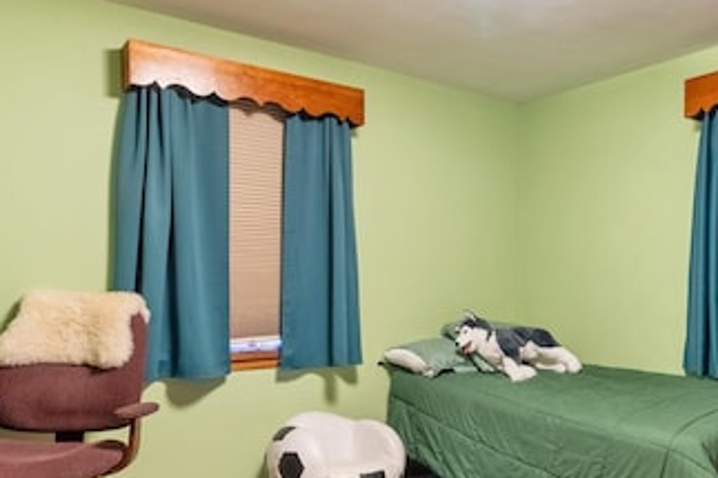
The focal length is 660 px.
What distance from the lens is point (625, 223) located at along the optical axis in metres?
3.75

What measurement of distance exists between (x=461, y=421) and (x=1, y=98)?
2.42 meters

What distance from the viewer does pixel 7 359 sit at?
2908 mm

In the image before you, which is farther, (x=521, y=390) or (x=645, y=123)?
(x=645, y=123)

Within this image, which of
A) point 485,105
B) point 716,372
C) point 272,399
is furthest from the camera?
point 485,105

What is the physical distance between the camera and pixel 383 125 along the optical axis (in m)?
4.07

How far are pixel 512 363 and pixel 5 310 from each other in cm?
234

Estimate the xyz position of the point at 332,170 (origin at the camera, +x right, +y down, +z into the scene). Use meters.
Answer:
(-0.12, -0.36, 3.77)

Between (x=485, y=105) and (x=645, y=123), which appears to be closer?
(x=645, y=123)

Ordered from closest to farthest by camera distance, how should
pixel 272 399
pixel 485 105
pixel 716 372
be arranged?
1. pixel 716 372
2. pixel 272 399
3. pixel 485 105

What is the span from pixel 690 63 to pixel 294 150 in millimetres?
2180

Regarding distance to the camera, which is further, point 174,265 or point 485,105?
point 485,105

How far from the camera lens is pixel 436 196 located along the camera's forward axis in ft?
13.9

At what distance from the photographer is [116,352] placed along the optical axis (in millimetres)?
2903

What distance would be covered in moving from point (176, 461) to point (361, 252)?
1.47m

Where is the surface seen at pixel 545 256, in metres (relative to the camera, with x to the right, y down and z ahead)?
(1.26, 0.12, 4.31)

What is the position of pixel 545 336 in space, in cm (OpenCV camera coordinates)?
(113, 59, 386)

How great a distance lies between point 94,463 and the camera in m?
2.59

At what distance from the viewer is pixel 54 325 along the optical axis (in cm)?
300

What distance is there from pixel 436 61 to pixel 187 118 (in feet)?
4.53

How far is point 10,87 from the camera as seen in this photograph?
3.20 metres

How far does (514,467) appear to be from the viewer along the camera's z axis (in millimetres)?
2797

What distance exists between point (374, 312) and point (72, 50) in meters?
1.91
